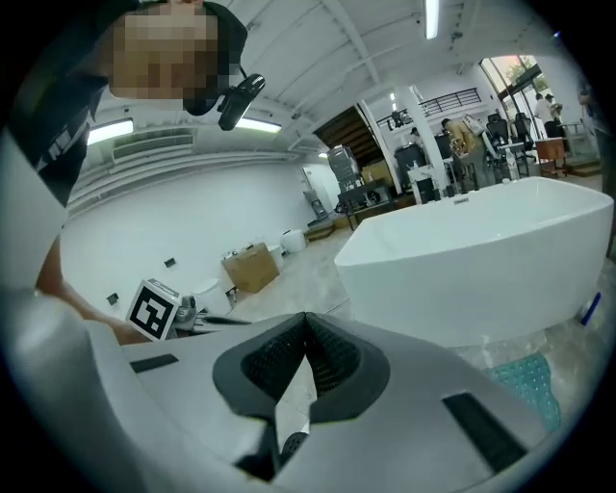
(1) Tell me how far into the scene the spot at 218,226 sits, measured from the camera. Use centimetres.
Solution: 266.2
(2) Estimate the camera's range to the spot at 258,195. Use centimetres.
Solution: 344.5
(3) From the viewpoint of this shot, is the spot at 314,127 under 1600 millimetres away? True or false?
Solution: False.
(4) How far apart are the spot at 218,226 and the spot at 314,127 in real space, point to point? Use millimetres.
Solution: 3189
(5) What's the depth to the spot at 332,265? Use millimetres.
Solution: 2018
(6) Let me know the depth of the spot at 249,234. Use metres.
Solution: 3.136
